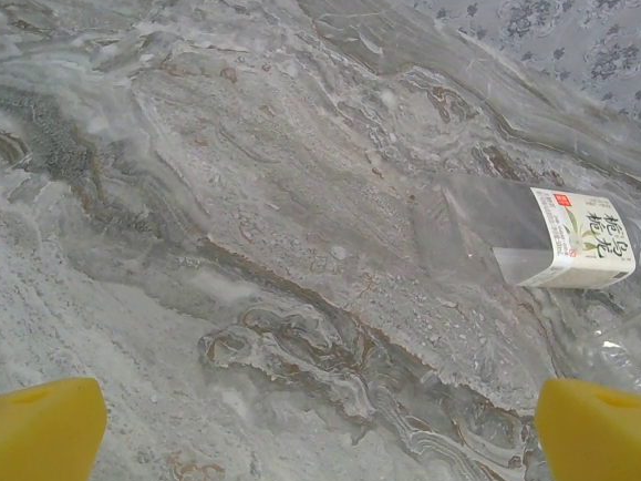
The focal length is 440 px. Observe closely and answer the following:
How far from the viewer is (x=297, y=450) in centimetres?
22.3

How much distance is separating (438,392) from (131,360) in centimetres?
17.7

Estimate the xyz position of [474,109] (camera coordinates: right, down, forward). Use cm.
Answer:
(14.9, -12.7, 42.1)

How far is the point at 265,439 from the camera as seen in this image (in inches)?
8.66

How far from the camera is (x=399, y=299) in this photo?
288 millimetres

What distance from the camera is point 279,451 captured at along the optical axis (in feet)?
0.720

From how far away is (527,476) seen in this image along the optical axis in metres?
0.257

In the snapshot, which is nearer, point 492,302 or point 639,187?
point 492,302

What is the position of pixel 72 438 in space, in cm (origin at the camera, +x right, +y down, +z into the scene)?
(-4.8, 3.8, 8.2)

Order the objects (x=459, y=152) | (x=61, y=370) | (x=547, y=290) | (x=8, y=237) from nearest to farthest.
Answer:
(x=61, y=370), (x=8, y=237), (x=547, y=290), (x=459, y=152)

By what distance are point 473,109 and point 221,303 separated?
1.028ft

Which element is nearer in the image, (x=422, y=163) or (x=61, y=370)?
(x=61, y=370)

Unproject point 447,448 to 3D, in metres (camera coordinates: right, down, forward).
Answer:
(0.073, 0.119, 0.249)

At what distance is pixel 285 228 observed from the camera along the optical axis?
285 millimetres

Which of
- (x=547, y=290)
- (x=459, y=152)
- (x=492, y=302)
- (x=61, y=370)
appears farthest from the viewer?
(x=459, y=152)

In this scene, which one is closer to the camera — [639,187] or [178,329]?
[178,329]

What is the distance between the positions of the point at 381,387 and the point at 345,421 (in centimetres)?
3.0

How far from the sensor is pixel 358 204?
0.315 meters

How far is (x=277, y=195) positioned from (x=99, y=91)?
0.140m

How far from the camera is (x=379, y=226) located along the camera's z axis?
0.312 m

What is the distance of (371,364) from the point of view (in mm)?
259

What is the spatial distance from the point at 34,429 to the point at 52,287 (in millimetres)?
175

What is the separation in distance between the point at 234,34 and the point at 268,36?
0.031m
